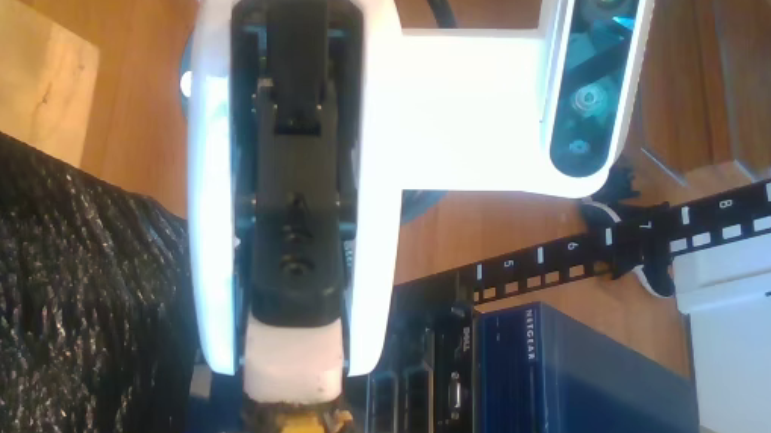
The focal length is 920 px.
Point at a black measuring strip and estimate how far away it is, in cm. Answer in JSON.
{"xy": [746, 212], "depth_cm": 48.0}
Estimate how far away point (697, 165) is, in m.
3.174
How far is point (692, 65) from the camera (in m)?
3.291
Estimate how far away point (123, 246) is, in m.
0.598
